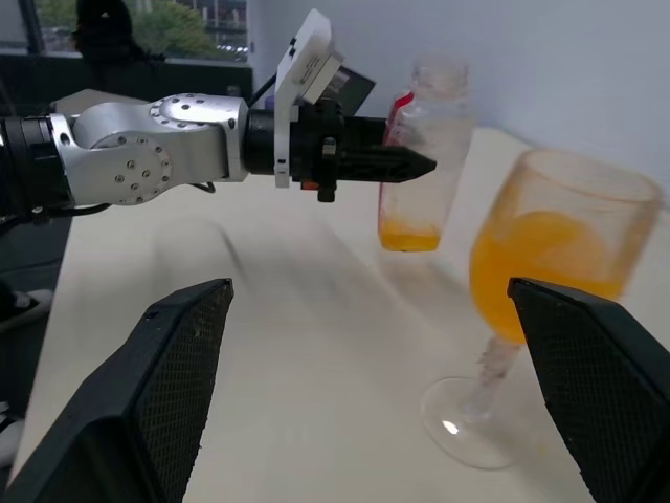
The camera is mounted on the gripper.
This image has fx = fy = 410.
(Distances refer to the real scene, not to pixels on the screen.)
Any idea how far the spot at (276, 405) is from the spot at (626, 480)? Tell me briefly.
About 8.9 inches.

Any idea how far the spot at (79, 264) is from the spot at (274, 302)? Tell me briefly.
About 7.2 inches.

Any idea how far the spot at (466, 410) is from the spot at (123, 347)? Tell me briefly.
About 10.2 inches.

For this image, is the spot at (79, 264) less than 7 inches away from the camera? Yes or no?
no

Of the two, the spot at (466, 410) and the spot at (274, 302), which is closest to the camera? Tell me briefly.
It's the spot at (466, 410).

